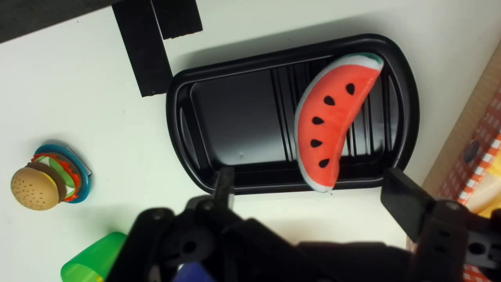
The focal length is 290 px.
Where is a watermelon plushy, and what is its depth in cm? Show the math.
Pixel: (325, 118)
Opposite edges: (303, 177), (353, 54)
Size in pixels = sqrt((353 - 303)^2 + (177 - 54)^2) = 133 px
Actual size ≈ 12.6 cm
Distance = focal length * actual size / size in pixels = 290 * 12.6 / 133 = 27.5 cm
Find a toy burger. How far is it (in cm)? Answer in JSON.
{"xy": [43, 180], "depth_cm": 38.2}
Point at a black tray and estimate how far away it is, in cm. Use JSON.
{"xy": [234, 122], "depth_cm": 33.8}
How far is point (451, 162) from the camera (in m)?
0.253
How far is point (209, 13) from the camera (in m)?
0.298
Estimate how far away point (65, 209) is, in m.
0.472
